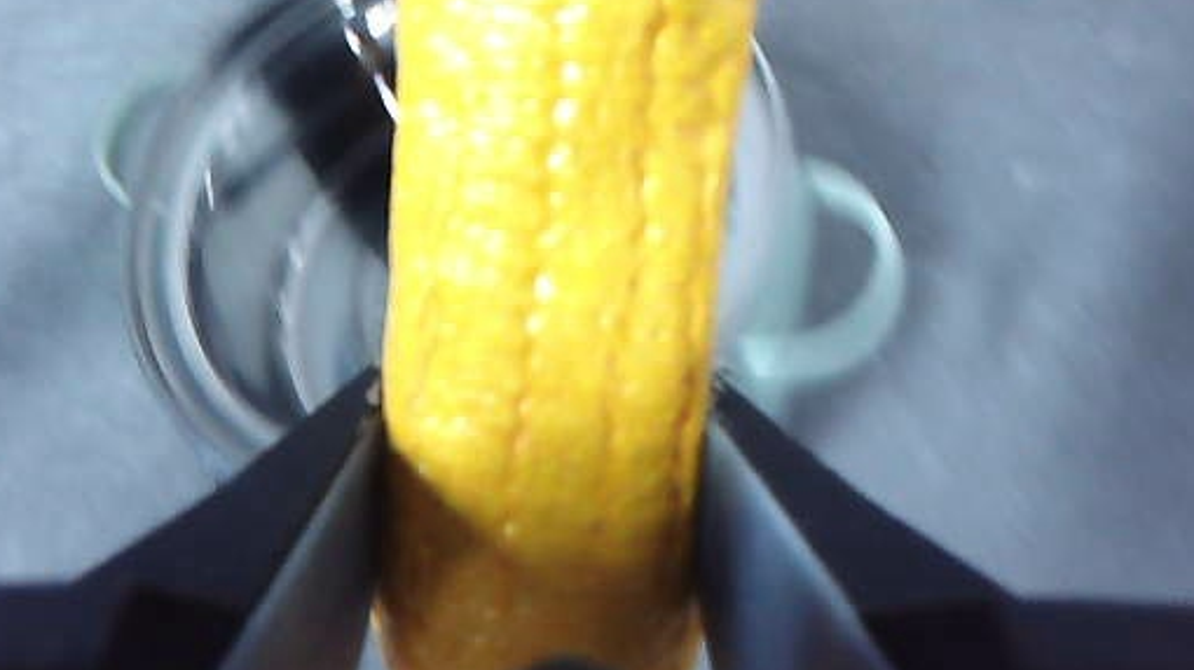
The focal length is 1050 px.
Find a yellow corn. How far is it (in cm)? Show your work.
Position in the image: (567, 144)
Edge pixels: (389, 181), (728, 194)
Size in the image = sqrt((728 - 389)^2 + (194 - 181)^2) = 339 px
Actual size: about 3.4 cm
Distance from the camera = focal length * actual size / size in the image = 1050 * 3.4 / 339 = 10.5 cm
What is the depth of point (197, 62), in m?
0.418
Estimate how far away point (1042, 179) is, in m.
0.469
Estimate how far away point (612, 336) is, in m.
0.099
